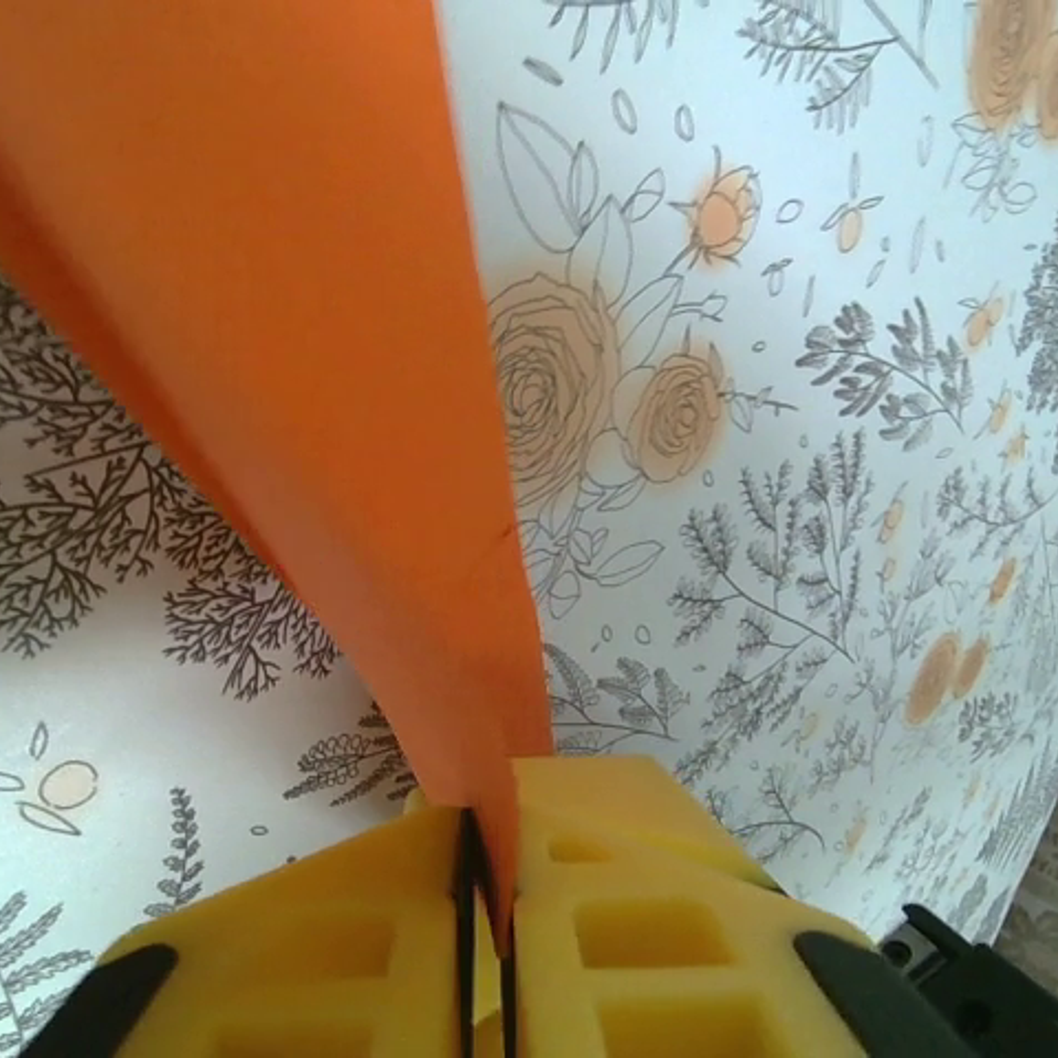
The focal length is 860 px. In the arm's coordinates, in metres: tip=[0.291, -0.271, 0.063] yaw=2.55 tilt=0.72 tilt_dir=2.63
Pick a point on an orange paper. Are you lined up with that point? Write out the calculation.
Orange paper: pixel (212, 186)
Spot straight below the gripper: (267, 667)
Offset right in the image ≈ -0.008 m
Offset up in the image ≈ 0.067 m
Image right, in the arm's axes = (cos(yaw), sin(yaw)) = (cos(2.55), sin(2.55)) = (-0.830, 0.558)
Image up, in the arm's axes = (-sin(yaw), cos(yaw)) = (-0.558, -0.830)
Move = offset right × image right + offset up × image up = -0.008 × (-0.830, 0.558) + 0.067 × (-0.558, -0.830) = (-0.031, -0.060) m
New position = tip + move = (0.291, -0.271) + (-0.031, -0.060) = (0.260, -0.331) m
Distance to move = √((-0.031)² + (-0.060)²) = 0.068 m
Lined up (within 0.02 m)? 0.068 ≥ 0.02, so no
